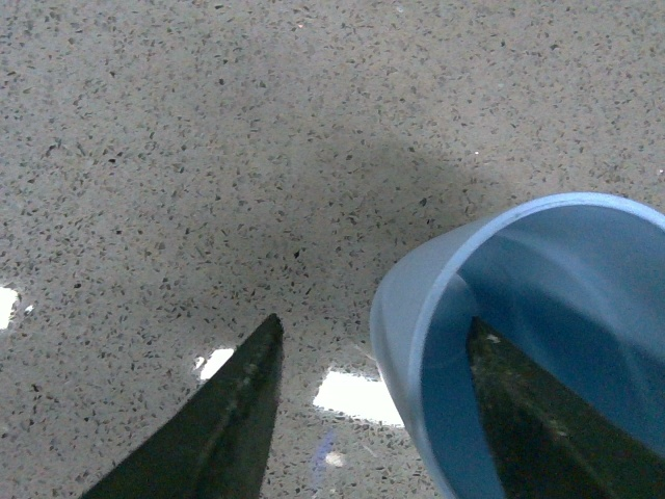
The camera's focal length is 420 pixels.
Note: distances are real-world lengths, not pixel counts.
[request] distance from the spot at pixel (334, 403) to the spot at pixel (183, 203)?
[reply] 10.9 cm
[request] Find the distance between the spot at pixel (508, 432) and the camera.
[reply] 8.0 cm
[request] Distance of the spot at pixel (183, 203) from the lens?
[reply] 17.8 cm
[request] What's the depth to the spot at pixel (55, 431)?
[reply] 16.9 cm
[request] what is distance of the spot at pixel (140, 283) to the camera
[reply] 17.5 cm
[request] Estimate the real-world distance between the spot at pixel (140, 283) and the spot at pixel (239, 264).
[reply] 4.2 cm
